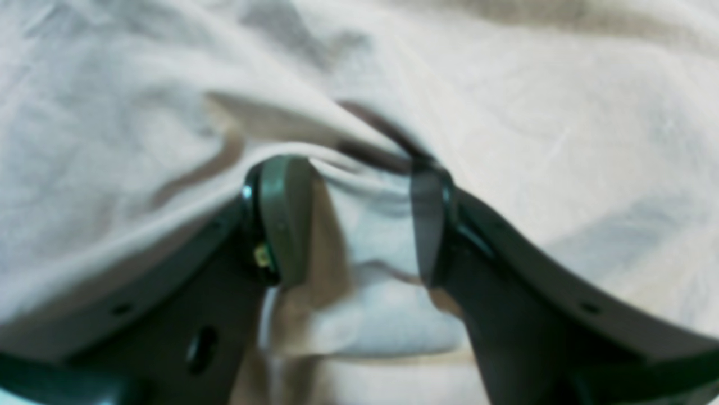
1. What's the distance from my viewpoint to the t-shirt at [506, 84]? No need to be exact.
Around 13 cm
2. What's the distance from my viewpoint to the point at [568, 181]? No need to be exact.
Around 13 cm
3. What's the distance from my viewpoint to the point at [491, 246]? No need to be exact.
Around 7 cm
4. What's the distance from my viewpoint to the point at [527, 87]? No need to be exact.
Around 13 cm
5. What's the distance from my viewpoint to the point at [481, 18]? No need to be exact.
Around 13 cm
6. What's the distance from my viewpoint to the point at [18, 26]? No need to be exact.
Around 11 cm
